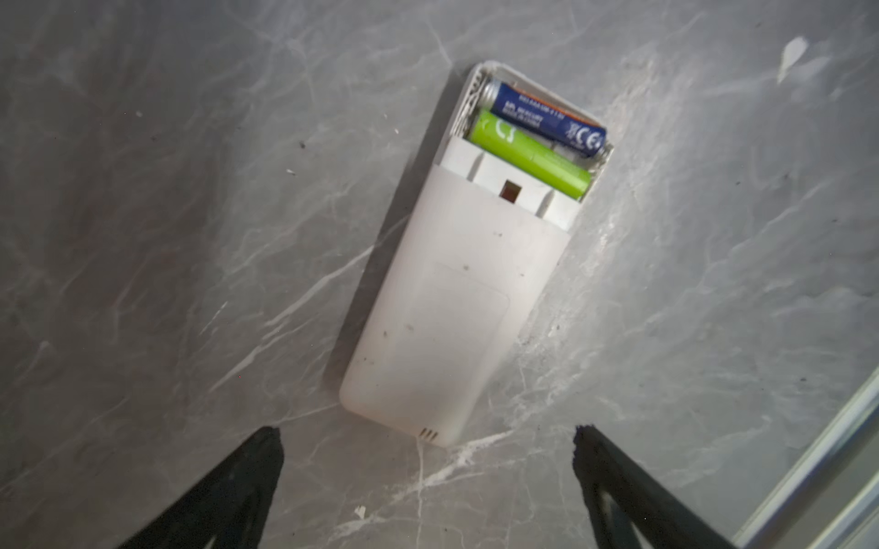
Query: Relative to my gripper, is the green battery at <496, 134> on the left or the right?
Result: Right.
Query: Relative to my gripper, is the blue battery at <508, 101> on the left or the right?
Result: Right.
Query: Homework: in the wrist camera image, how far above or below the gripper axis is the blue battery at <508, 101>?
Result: 8.9 centimetres up.
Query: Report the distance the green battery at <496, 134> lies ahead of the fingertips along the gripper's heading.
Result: About 4.5 centimetres.
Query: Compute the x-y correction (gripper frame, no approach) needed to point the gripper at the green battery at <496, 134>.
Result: 2.3 centimetres right, 8.0 centimetres up.
